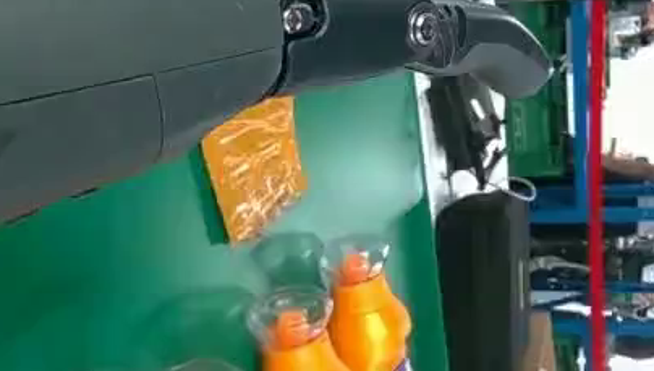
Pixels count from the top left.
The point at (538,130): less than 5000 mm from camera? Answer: Yes
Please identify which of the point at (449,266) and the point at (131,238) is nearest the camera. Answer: The point at (131,238)
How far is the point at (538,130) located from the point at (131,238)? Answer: 2461 mm
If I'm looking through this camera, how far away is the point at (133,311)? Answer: 420 mm
